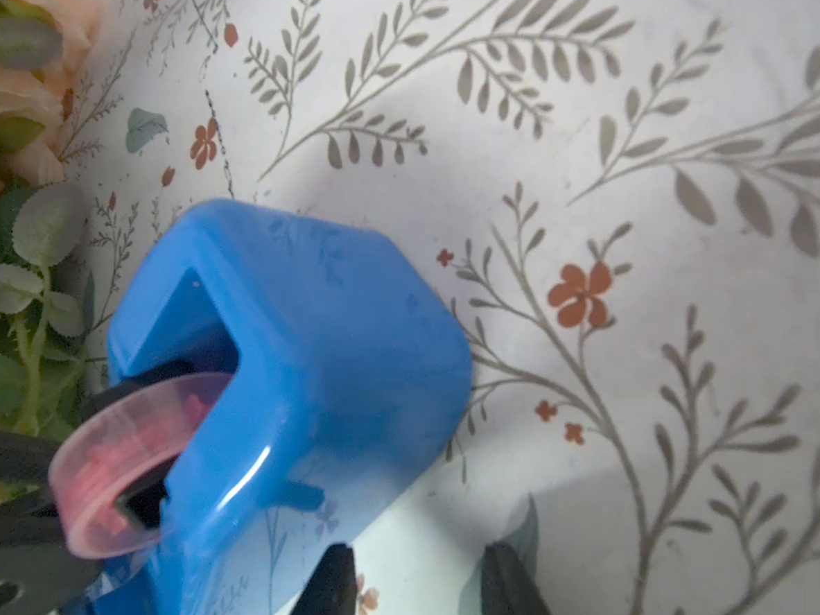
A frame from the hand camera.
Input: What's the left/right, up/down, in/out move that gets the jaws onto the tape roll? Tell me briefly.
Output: 0.05 m left, 0.03 m up and 0.00 m back.
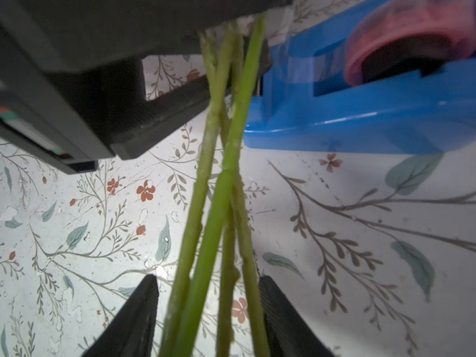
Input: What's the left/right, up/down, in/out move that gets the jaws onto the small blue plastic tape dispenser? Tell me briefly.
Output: 0.08 m right, 0.08 m up and 0.01 m forward.
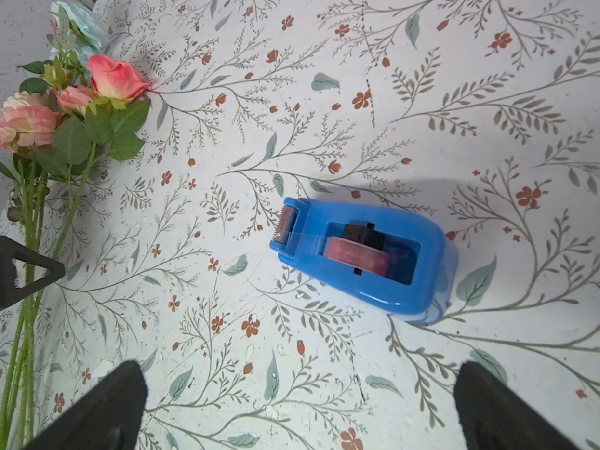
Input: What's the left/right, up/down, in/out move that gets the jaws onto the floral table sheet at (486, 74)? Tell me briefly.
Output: 0.13 m right, 0.06 m up and 0.19 m forward.
